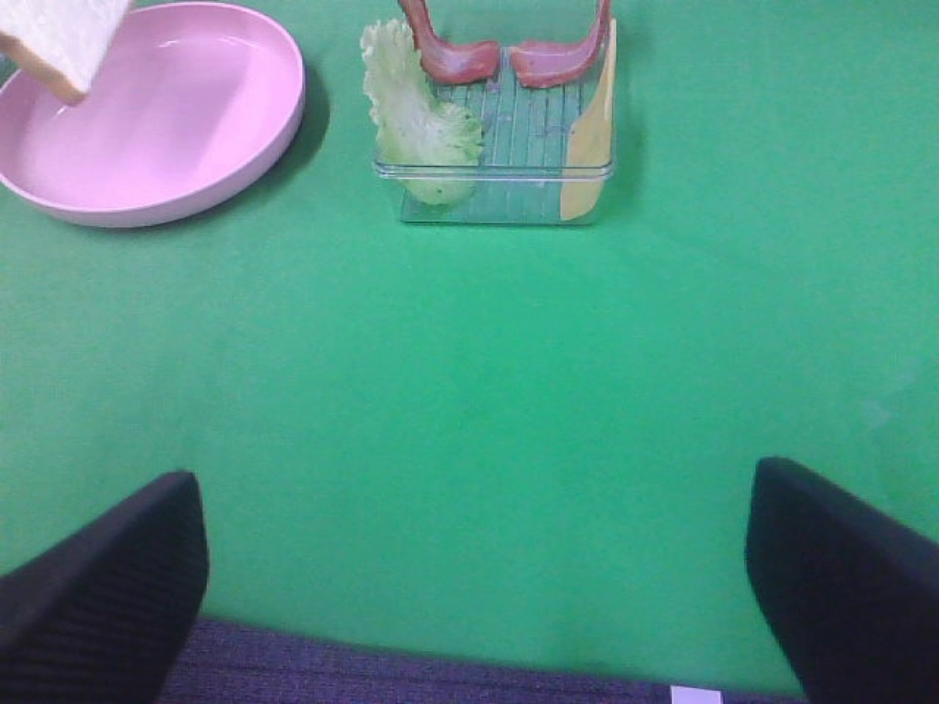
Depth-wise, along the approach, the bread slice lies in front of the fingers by 0.309 meters.
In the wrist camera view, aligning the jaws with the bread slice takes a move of 0.205 meters to the left and 0.074 meters up.
